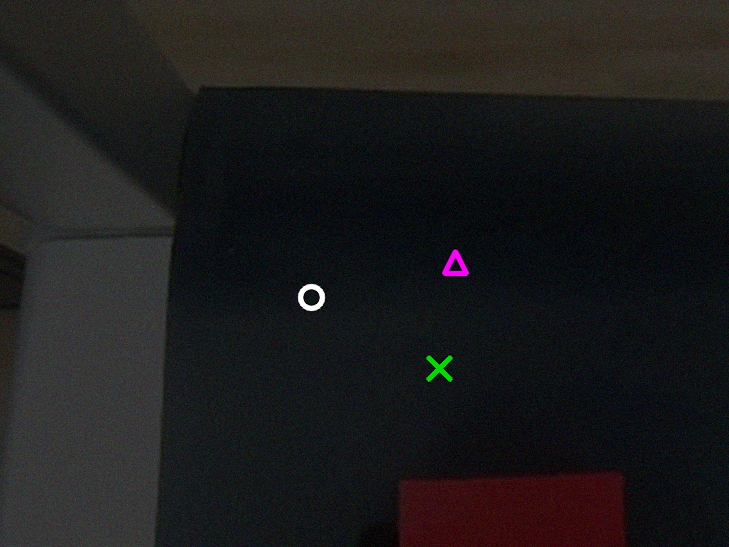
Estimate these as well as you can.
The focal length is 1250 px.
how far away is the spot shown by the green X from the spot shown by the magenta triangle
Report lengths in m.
0.020
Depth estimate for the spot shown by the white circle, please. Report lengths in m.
0.225
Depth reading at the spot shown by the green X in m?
0.219
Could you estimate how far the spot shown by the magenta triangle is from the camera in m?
0.224
